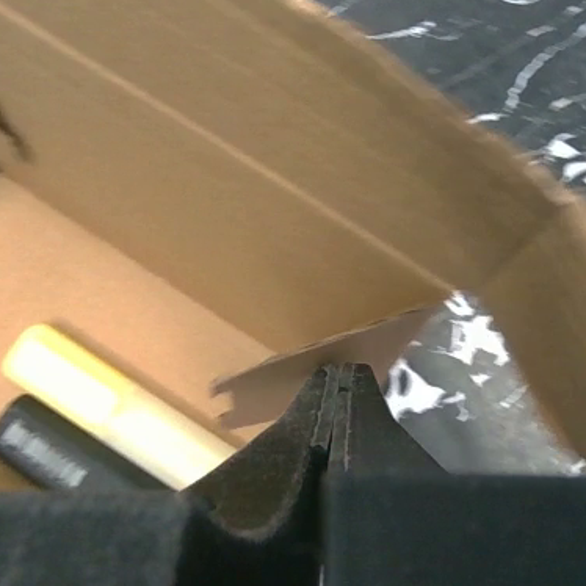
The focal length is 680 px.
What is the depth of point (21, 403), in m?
0.25
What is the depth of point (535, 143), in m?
0.27
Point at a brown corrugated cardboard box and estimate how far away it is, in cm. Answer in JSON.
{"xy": [177, 180], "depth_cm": 16.3}
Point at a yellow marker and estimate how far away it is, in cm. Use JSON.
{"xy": [54, 368], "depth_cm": 24.7}
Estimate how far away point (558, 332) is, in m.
0.10
